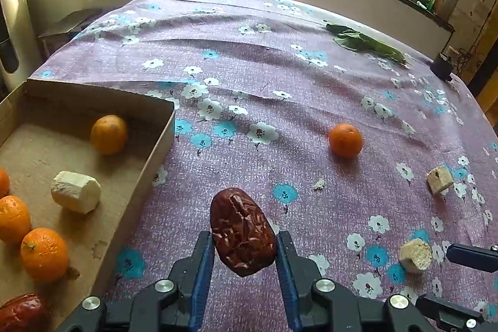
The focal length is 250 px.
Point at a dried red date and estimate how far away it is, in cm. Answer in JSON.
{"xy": [242, 231], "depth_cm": 10.9}
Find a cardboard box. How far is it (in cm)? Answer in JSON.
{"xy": [161, 140], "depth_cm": 16.7}
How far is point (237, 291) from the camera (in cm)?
14.7
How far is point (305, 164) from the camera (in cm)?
21.5
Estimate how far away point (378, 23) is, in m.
0.958
